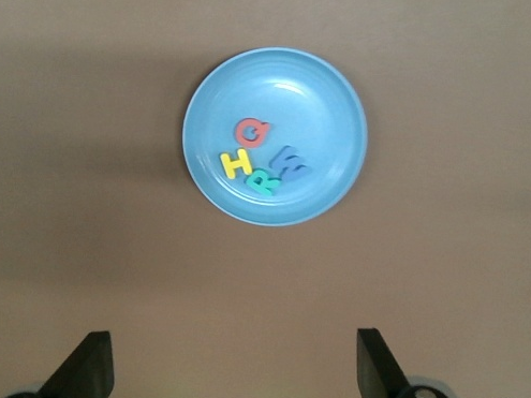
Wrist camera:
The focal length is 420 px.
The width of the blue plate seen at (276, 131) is 20 cm.
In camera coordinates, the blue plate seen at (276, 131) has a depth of 46 cm.
